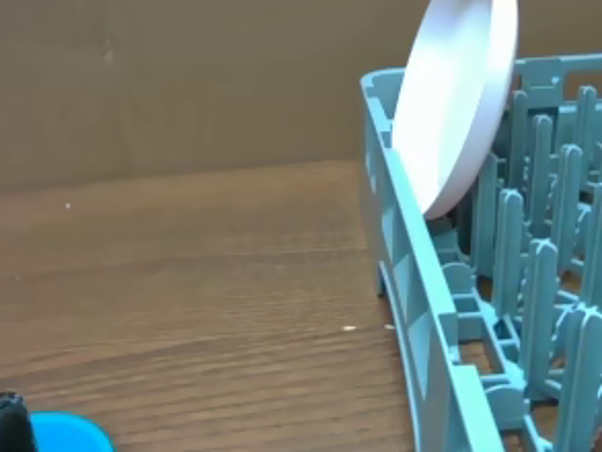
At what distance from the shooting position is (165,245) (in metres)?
0.529

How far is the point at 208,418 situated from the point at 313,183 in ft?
0.922

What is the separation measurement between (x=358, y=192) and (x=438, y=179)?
166 millimetres

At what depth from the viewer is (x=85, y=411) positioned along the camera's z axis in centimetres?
37.5

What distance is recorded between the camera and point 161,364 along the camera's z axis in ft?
1.321

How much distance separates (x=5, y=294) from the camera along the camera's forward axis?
19.21 inches

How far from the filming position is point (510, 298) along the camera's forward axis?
38.0 centimetres

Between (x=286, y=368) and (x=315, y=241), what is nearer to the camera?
(x=286, y=368)

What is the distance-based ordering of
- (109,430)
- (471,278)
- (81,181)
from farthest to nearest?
(81,181) > (471,278) > (109,430)

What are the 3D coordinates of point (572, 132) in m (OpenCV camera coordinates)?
(0.228, -0.078, 0.540)

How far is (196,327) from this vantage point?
431mm

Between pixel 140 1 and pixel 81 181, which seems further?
pixel 81 181

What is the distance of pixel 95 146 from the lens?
0.633 m

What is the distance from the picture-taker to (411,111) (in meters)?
0.482

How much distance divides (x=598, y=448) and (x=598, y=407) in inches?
0.74

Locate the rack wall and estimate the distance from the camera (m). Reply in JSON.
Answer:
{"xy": [438, 356], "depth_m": 0.238}

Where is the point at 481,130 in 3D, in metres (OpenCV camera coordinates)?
(0.098, -0.052, 0.351)

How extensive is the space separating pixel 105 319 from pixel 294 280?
0.126 meters
